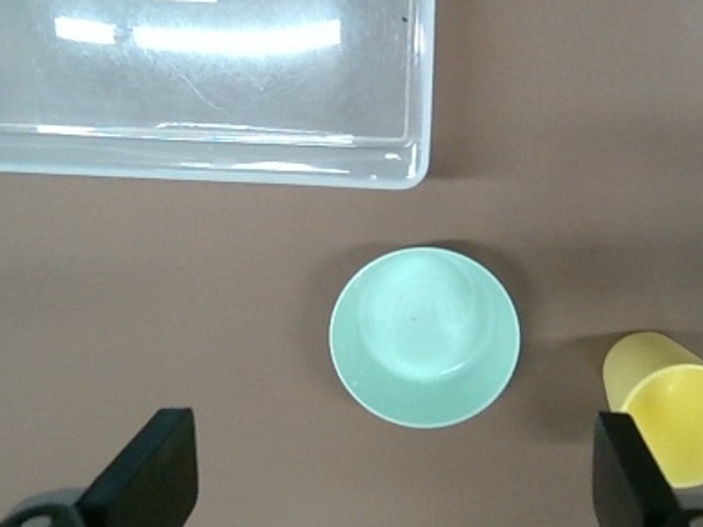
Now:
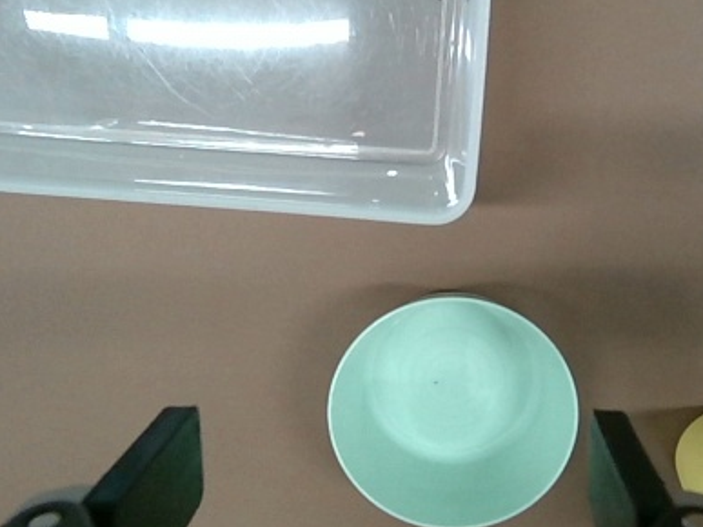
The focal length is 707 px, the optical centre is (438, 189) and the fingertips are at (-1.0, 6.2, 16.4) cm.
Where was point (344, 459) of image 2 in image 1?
[344, 378]
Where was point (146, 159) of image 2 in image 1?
[183, 150]
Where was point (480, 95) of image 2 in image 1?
[430, 90]
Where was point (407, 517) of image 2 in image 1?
[395, 419]
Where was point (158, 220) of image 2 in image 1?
[195, 195]
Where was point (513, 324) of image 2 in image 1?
[471, 270]
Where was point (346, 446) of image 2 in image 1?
[345, 369]
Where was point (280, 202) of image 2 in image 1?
[288, 177]
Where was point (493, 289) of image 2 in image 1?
[454, 244]
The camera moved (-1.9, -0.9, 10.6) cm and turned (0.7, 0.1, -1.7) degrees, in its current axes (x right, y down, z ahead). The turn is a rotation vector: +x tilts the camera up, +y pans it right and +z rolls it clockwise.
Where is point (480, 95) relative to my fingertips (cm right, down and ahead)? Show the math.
In image 1: (430, 90)
Lens distortion: small
Corrected for the turn = (430, 90) rotated by (-0.7, -0.1, 1.7) degrees = (432, 99)
Parallax in x = 432 − 480 = -48 px
Pixels from centre = 432 − 438 = -6 px
Depth = (focal length × move right − pixels from centre × move ahead) ÷ parallax = (707 × (-1.9) − (-6) × 10.6) ÷ (-48) = (-1343.3 − (-63.6)) ÷ (-48) = -1279.7 ÷ (-48) = 26.7 cm
Right of the camera = (x − centre x) × depth ÷ focal length = (480 − 438) × 26.7 ÷ 707 = 1.6 cm
Down from the camera = (y − centre y) × depth ÷ focal length = (95 − 189) × 26.7 ÷ 707 = -3.5 cm
Offset = (right, down, depth) − fingertips = (1.6, -3.5, 26.7) − (-1.0, 6.2, 16.4) = (2.6, -9.7, 10.3) cm
Between the fingers? no
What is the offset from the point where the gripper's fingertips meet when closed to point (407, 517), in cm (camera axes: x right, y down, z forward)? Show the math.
In image 1: (395, 419)
Lens distortion: small
Corrected for the turn = (395, 419) rotated by (-0.7, -0.1, 1.7) degrees = (387, 427)
Parallax in y = 427 − 517 = -90 px
Pixels from centre = 427 − 189 = 238 px
Depth = (focal length × move down − pixels from centre × move ahead) ÷ parallax = (707 × (-0.9) − 238 × 10.6) ÷ (-90) = (-636.3 − 2522.8) ÷ (-90) = -3159.1 ÷ (-90) = 35.1 cm
Right of the camera = (x − centre x) × depth ÷ focal length = (407 − 438) × 35.1 ÷ 707 = -1.5 cm
Down from the camera = (y − centre y) × depth ÷ focal length = (517 − 189) × 35.1 ÷ 707 = 16.3 cm
Offset = (right, down, depth) − fingertips = (-1.5, 16.3, 35.1) − (-1.0, 6.2, 16.4) = (-0.5, 10.1, 18.7) cm
Between the fingers? no
